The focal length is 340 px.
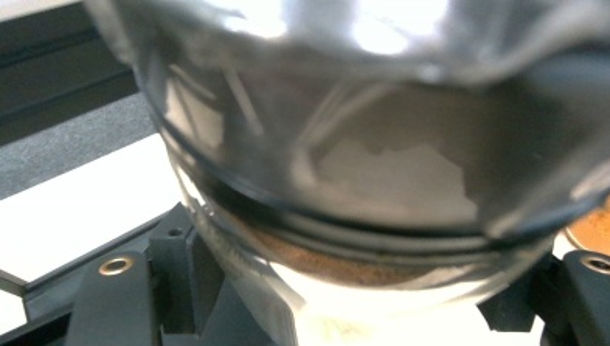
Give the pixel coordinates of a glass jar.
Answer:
(346, 174)

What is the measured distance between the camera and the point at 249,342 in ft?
0.967

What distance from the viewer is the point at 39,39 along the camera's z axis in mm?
169

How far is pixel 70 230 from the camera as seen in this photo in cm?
35.6

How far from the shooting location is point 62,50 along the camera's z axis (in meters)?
0.179

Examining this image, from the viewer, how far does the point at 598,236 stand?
356 mm
